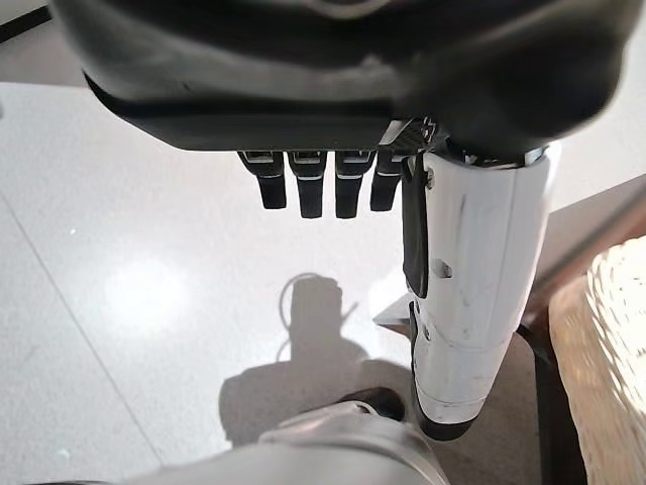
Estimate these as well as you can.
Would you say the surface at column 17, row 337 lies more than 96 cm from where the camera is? nope
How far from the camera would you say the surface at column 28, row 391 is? 51.9 cm
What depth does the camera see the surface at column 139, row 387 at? 53.0 cm
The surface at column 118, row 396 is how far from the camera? 52.4 cm
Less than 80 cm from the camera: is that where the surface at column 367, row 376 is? yep
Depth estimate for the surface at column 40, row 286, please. 57.5 cm
